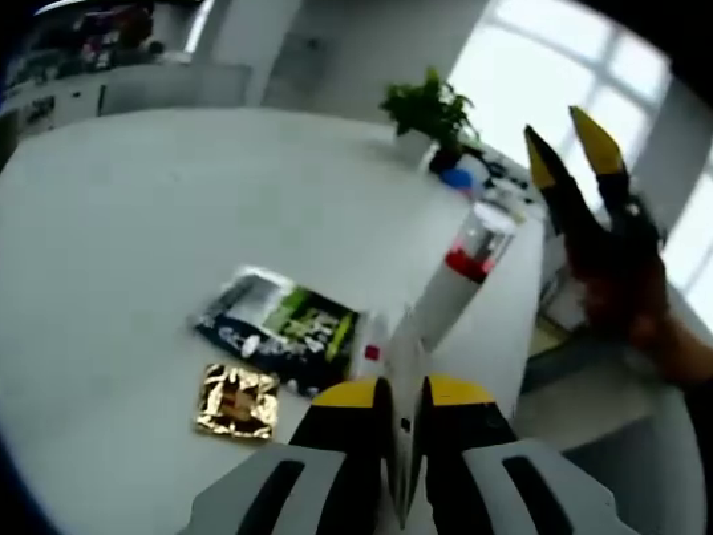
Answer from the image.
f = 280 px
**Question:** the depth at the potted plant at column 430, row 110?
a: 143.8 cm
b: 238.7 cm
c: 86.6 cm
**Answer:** c: 86.6 cm

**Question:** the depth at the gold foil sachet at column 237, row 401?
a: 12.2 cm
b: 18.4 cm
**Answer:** b: 18.4 cm

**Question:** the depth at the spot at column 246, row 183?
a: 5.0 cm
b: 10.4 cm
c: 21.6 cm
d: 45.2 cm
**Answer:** d: 45.2 cm

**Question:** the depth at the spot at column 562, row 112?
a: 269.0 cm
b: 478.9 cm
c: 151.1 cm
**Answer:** c: 151.1 cm

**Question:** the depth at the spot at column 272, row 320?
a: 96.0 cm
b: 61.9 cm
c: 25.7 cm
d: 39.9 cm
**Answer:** c: 25.7 cm

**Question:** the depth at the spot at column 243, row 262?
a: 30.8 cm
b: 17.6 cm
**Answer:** a: 30.8 cm

